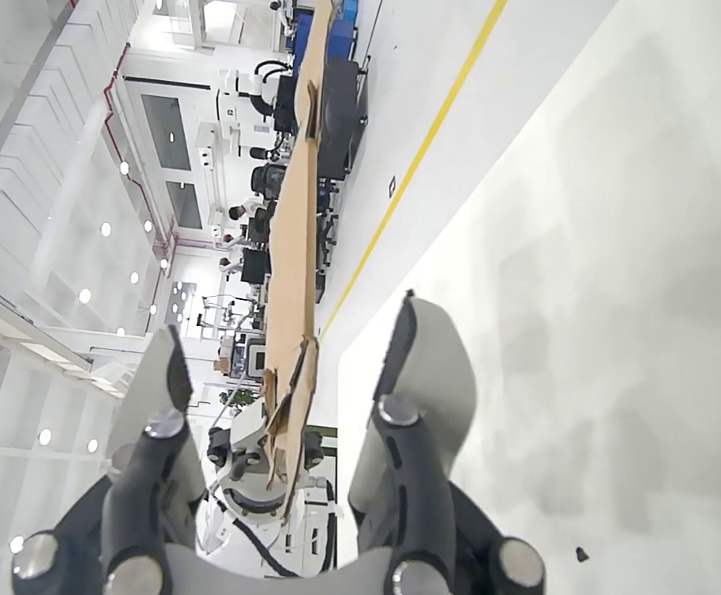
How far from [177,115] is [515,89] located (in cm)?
659.5

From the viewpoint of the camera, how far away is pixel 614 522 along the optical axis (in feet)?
0.63

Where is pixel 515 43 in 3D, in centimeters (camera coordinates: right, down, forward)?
(57.3, -93.9, 151.0)

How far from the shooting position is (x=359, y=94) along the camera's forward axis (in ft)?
11.20

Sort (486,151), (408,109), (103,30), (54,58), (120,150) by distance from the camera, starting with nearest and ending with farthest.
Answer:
1. (486,151)
2. (408,109)
3. (54,58)
4. (103,30)
5. (120,150)

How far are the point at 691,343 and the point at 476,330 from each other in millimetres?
174

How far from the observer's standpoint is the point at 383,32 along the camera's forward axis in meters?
3.19

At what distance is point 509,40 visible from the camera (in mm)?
1562

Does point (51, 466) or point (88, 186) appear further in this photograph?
point (88, 186)

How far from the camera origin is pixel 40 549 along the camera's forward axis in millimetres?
53

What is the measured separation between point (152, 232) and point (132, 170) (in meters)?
1.13

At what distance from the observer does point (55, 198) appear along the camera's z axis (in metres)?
4.43

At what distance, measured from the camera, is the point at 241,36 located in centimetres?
590.2

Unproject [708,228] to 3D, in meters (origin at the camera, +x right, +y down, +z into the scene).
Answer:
(0.146, -0.029, 0.173)

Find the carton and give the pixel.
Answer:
(293, 258)

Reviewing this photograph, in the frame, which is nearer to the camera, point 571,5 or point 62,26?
point 571,5

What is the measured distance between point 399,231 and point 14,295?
14.927 ft

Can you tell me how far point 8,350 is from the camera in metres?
3.84
